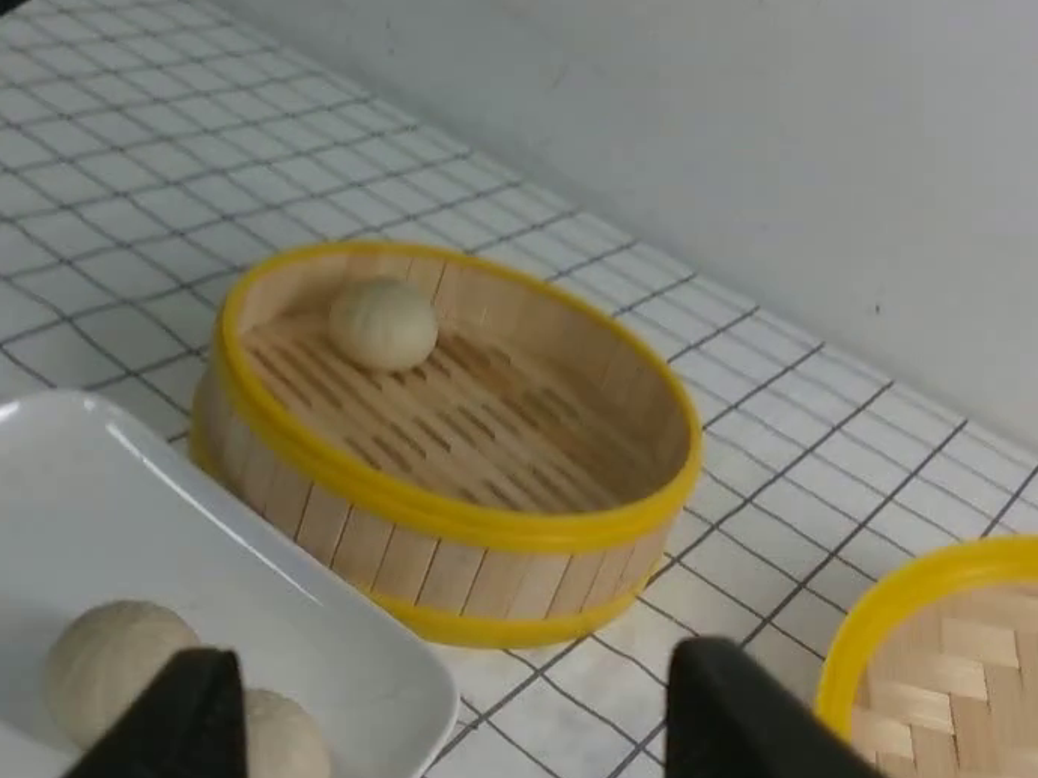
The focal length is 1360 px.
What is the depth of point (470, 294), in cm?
69.8
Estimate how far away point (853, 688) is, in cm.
49.9
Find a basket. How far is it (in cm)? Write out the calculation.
Location: (473, 476)
Edges: (244, 277), (648, 575)
Span in the image = sqrt((648 - 244)^2 + (575 - 277)^2) = 502 px
Real span: about 22.3 cm
Distance from the camera = focal length * real span / span in the image = 1360 * 22.3 / 502 = 60.4 cm
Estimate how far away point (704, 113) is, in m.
0.881
